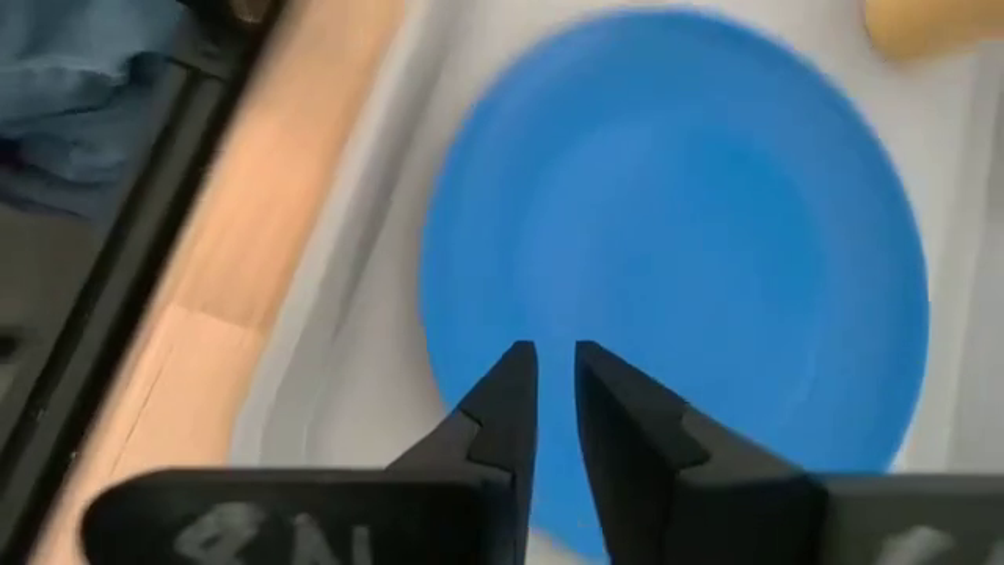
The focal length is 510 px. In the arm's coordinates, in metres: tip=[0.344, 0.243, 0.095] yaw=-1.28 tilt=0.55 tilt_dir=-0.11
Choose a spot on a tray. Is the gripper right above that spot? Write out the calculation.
Tray: pixel (342, 405)
Spot straight below the gripper: (465, 363)
Gap right in the picture ≈ -0.050 m
Gap up in the picture ≈ -0.018 m
Picture right, in the arm's axes = (cos(yaw), sin(yaw)) = (cos(-1.28), sin(-1.28)) = (0.287, -0.958)
Picture up, in the arm's axes = (-sin(yaw), cos(yaw)) = (0.958, 0.287)
Move = gap right × picture right + gap up × picture up = -0.050 × (0.287, -0.958) + (-0.018) × (0.958, 0.287) = (-0.032, 0.043) m
Target = tip + move = (0.344, 0.243) + (-0.032, 0.043) = (0.312, 0.286) m
Length of the move = √((-0.032)² + 0.043²) = 0.054 m
Lined up (within 0.02 m)? 0.054 ≥ 0.02, so no
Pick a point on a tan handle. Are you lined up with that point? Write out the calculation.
Tan handle: pixel (918, 29)
Spot straight below the gripper: (465, 363)
Gap right in the picture ≈ 0.243 m
Gap up in the picture ≈ 0.179 m
Picture right, in the arm's axes = (cos(yaw), sin(yaw)) = (cos(-1.28), sin(-1.28)) = (0.287, -0.958)
Picture up, in the arm's axes = (-sin(yaw), cos(yaw)) = (0.958, 0.287)
Move = gap right × picture right + gap up × picture up = 0.243 × (0.287, -0.958) + 0.179 × (0.958, 0.287) = (0.241, -0.181) m
Target = tip + move = (0.344, 0.243) + (0.241, -0.181) = (0.585, 0.062) m
Length of the move = √(0.241² + (-0.181)²) = 0.301 m
Lined up (within 0.02 m)? 0.301 ≥ 0.02, so no
